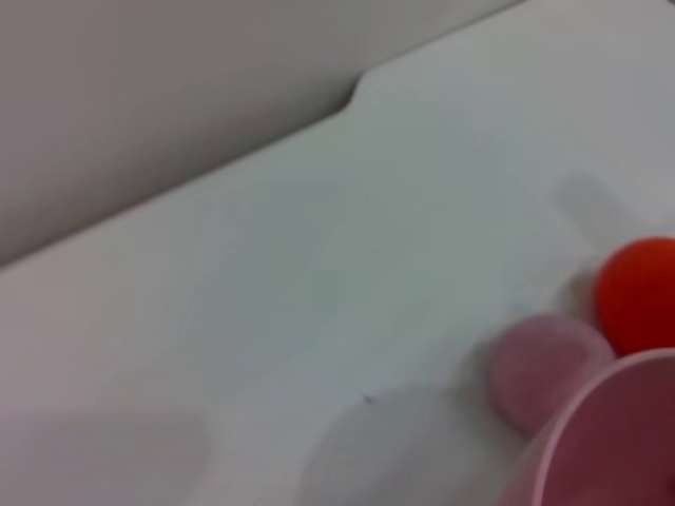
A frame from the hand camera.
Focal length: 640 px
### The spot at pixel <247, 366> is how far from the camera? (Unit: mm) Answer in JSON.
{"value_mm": 329}

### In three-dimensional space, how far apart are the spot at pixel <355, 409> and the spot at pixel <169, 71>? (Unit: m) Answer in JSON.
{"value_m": 0.203}

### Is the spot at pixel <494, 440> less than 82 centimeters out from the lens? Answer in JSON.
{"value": true}

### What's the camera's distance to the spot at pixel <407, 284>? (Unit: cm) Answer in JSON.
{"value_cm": 38.1}

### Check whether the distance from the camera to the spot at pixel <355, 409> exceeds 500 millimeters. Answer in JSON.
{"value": false}

